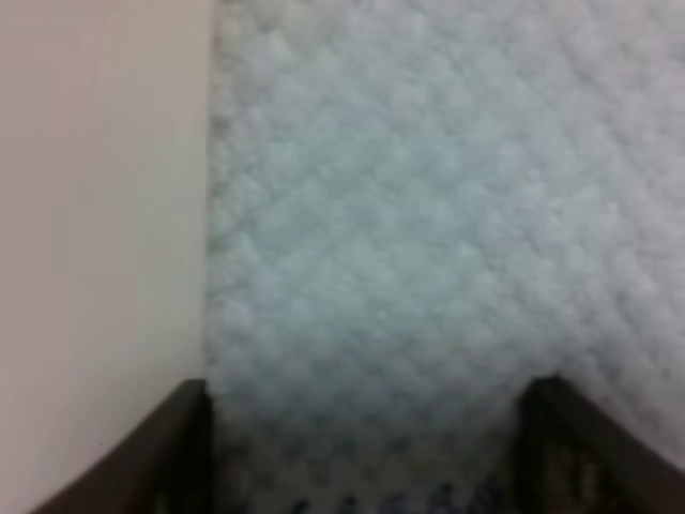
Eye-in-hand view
Distance of the spot at pixel (x=508, y=150) from camera < 20 centimeters?

Yes.

Q: distance between the spot at pixel (x=17, y=236) and the spot at pixel (x=654, y=15) in cm? Round it. Reply in plain English.

The real-world distance between the spot at pixel (x=17, y=236) and the spot at pixel (x=654, y=15) is approximately 10 centimeters.

Give me the depth of the spot at pixel (x=347, y=375). Report lengths in cm. Round it. Reply in plain English.

From the viewpoint of this photo, the spot at pixel (x=347, y=375) is 11 centimeters away.

Let me know the depth of the spot at pixel (x=17, y=236). Report lengths in cm. Round it. Reply in plain English.

The distance from the camera to the spot at pixel (x=17, y=236) is 11 centimeters.

How far apart, point to point, are the spot at pixel (x=259, y=164) and the towel located at (x=427, y=215) in cm? Round it. Reply in plain English.

A straight line from the spot at pixel (x=259, y=164) to the towel located at (x=427, y=215) would be 3 centimeters long.

So how far is the spot at pixel (x=299, y=301) from the spot at pixel (x=508, y=150) in cm? Round it. Reply in plain English.

The distance separating the spot at pixel (x=299, y=301) and the spot at pixel (x=508, y=150) is roughly 4 centimeters.

What's the straight distance from the spot at pixel (x=426, y=295) over to the spot at pixel (x=347, y=375) in cm? Round it. Reply in plain English.

A string stretched from the spot at pixel (x=426, y=295) to the spot at pixel (x=347, y=375) would measure 2 centimeters.

